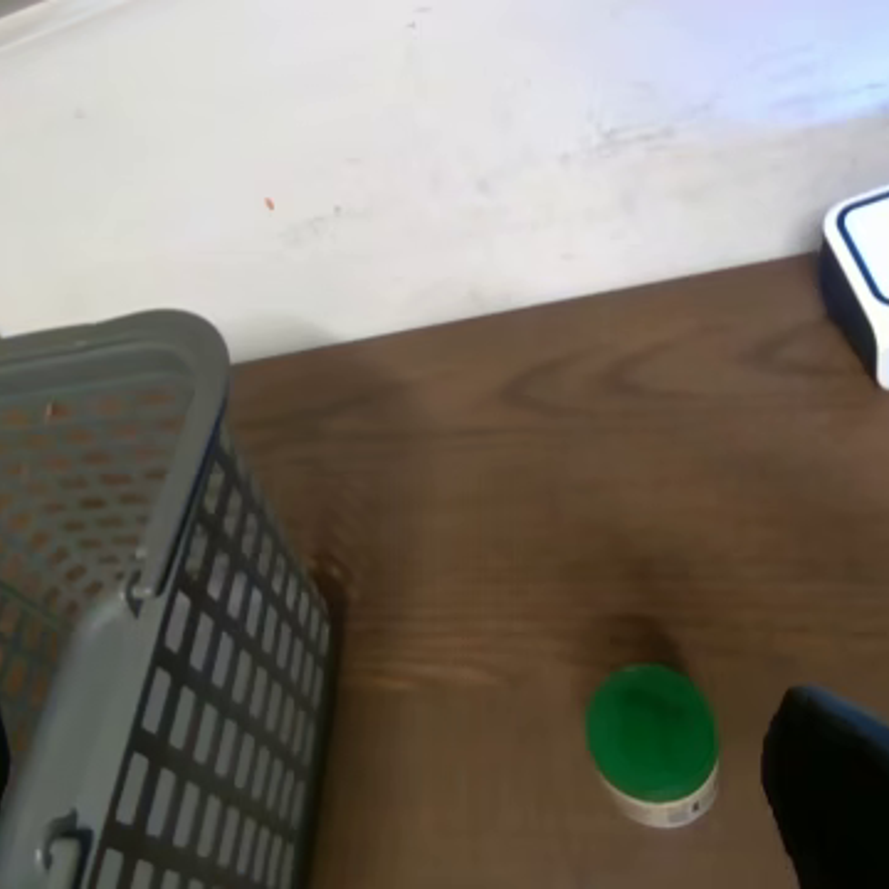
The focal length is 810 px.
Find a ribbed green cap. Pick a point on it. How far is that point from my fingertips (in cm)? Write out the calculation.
Where the fingertips would meet: pixel (372, 729), depth ≈ 9.5 cm
Ribbed green cap: pixel (650, 717), depth ≈ 41.5 cm
Forward = object depth - fingertip depth = 41.5 - 9.5 = 32.0 cm
Right of the fingertips ≈ 14.1 cm
Down from the fingertips ≈ 10.7 cm
Distance = √(forward² + right² + down²) = √(32.0² + 14.1² + 10.7²) = 36.6 cm
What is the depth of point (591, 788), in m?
0.479
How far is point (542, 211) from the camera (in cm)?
65.6
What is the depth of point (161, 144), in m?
0.642
